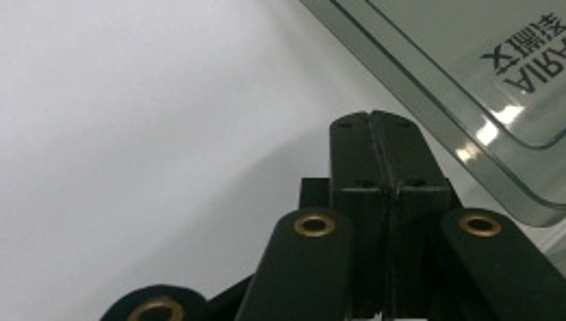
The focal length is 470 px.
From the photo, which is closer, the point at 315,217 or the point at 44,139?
the point at 315,217

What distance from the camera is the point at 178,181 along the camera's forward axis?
0.118 metres

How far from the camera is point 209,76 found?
129 mm

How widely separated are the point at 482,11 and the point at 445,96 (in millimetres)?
33

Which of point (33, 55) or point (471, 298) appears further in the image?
point (33, 55)

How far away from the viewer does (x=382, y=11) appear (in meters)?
0.135

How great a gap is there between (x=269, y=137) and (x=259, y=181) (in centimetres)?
1.2

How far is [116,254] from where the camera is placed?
0.368 ft

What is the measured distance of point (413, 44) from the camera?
131mm

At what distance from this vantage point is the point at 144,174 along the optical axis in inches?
4.69

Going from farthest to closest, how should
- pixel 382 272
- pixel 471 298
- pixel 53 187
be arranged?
pixel 53 187, pixel 382 272, pixel 471 298

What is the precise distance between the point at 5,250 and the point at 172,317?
0.069 meters

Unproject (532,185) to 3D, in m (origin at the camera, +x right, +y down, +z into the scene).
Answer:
(0.061, 0.006, 0.109)

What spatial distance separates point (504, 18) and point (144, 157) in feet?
0.358

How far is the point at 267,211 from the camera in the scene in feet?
0.378

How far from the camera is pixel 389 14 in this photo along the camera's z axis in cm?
13.6

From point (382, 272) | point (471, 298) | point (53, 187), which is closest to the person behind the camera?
point (471, 298)

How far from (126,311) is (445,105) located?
0.094m

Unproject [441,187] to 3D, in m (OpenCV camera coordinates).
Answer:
(0.028, 0.005, 0.082)

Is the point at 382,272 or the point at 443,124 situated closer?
the point at 382,272

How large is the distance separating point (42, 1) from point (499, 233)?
0.132 m

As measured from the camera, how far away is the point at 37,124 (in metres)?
0.124

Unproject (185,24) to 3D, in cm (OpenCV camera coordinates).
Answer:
(-2.7, -3.7, 13.5)
